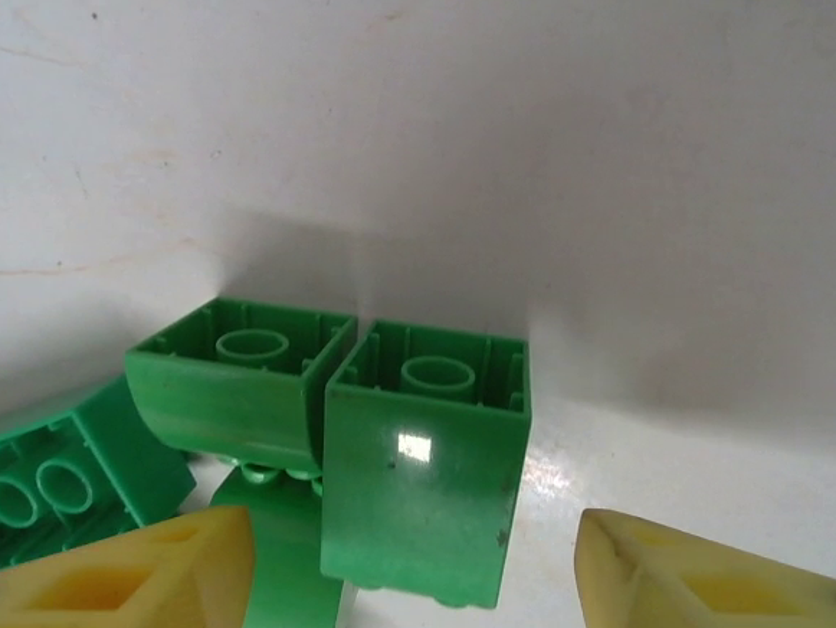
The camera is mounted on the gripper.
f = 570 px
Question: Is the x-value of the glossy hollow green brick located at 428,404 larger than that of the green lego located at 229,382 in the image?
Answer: yes

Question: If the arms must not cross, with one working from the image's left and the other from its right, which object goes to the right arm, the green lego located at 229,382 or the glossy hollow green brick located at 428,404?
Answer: the glossy hollow green brick

